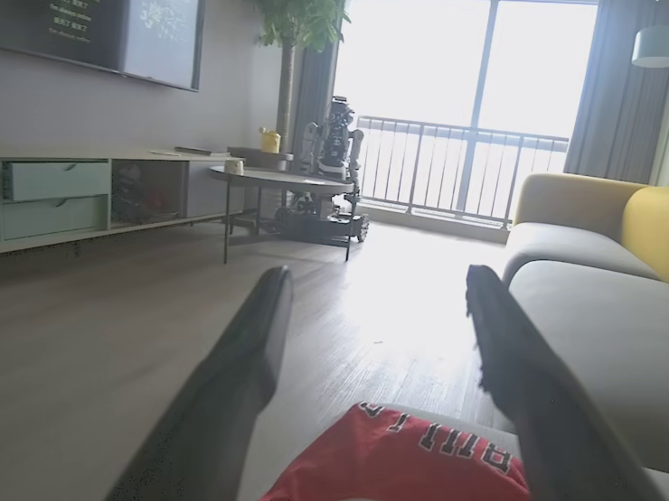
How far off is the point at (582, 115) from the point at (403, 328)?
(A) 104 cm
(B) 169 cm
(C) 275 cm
C
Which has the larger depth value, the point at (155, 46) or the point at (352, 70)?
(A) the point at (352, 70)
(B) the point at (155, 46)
A
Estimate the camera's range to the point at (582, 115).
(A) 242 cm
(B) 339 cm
B
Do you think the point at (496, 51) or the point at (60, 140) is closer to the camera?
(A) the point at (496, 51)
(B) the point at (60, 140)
B
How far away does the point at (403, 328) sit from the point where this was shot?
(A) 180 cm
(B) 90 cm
A
